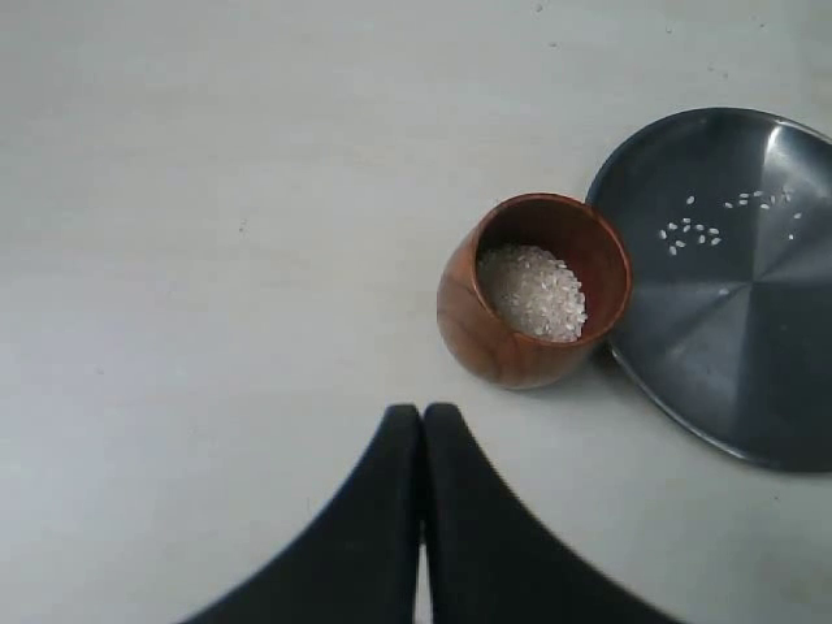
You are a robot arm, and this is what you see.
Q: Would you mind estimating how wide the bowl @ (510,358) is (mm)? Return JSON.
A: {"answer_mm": 87}
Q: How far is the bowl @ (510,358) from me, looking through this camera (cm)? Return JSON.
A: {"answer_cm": 25.3}
